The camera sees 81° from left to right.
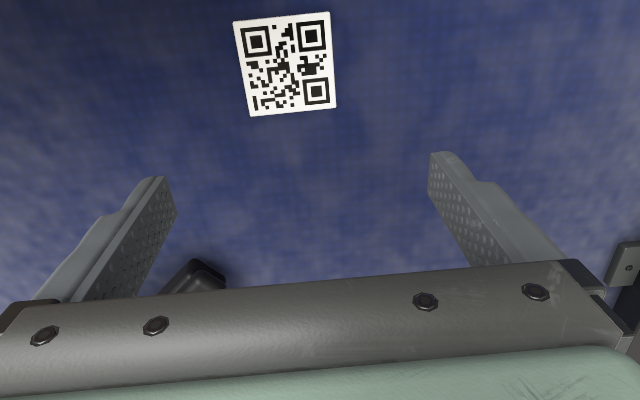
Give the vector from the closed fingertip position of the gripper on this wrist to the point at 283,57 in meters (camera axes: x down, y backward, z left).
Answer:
(-0.107, -0.138, 0.021)

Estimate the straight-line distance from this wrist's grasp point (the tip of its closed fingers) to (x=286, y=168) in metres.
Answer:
0.194

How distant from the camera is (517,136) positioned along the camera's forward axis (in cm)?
35.1

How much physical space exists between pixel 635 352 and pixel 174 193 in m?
0.570

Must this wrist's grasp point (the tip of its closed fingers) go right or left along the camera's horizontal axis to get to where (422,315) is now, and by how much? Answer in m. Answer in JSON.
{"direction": "right", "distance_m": 0.027}

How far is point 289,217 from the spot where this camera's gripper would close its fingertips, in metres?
0.222

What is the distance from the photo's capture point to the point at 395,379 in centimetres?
5.7

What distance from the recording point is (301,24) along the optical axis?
290mm

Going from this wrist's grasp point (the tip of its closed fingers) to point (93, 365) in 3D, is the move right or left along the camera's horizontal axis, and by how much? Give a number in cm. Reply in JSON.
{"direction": "left", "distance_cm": 3.0}

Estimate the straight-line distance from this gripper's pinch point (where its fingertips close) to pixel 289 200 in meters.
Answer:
0.210

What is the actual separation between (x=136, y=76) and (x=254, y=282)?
0.783 ft

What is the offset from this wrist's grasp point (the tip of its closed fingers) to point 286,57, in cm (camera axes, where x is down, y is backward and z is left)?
(-10.7, -13.8, 1.8)

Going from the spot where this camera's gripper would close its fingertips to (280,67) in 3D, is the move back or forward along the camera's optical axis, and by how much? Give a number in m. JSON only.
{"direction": "forward", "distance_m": 0.141}

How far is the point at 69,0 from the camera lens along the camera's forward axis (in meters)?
0.276

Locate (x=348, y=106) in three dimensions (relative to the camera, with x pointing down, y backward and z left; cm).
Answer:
(-8.1, -32.7, -2.5)

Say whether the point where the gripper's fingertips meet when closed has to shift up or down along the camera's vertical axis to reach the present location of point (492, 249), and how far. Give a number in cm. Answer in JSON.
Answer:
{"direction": "down", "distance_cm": 2.1}

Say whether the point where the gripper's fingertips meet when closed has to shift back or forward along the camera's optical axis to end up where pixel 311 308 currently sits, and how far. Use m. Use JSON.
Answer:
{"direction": "back", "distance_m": 0.092}

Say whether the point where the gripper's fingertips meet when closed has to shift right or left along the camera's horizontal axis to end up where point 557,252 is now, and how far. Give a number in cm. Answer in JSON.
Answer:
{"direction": "right", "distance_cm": 7.0}

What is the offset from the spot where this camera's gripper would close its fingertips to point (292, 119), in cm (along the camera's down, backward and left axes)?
(-6.4, -16.7, 1.6)

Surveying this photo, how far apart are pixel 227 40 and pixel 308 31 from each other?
0.210 feet
